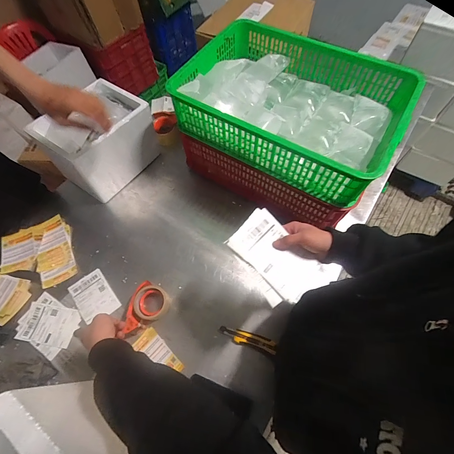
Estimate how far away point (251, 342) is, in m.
0.66
